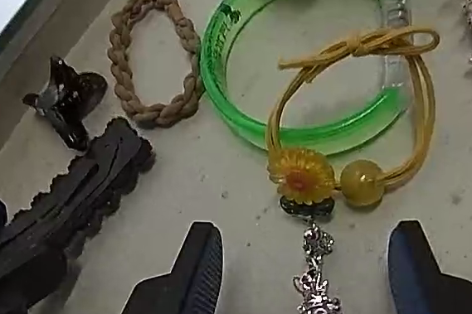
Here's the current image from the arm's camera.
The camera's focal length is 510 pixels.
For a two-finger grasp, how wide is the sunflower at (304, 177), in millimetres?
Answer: ~19 millimetres.
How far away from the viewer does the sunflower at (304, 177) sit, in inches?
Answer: ~5.6 inches.
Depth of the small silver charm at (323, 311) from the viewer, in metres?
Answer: ~0.139 metres.
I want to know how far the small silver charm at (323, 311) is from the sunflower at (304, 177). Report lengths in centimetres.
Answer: ~4.0 centimetres.
